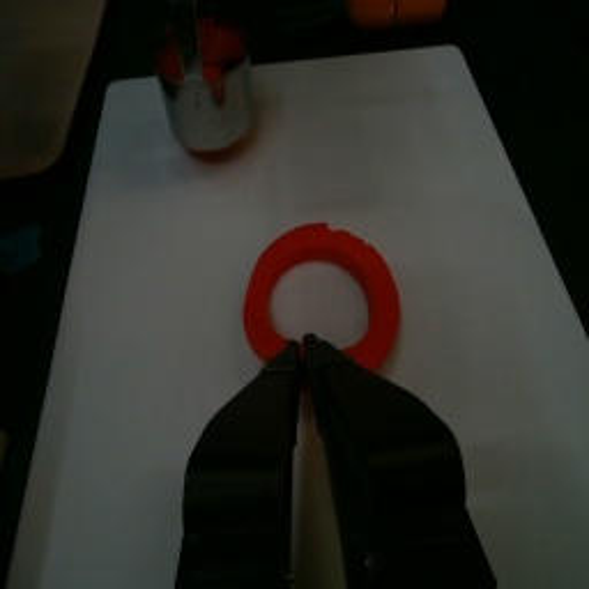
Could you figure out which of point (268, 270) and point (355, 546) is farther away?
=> point (268, 270)
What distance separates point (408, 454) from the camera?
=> approximately 0.072 m
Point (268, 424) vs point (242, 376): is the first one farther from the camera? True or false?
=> false
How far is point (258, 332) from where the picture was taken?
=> approximately 0.153 m
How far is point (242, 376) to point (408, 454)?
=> approximately 0.095 m
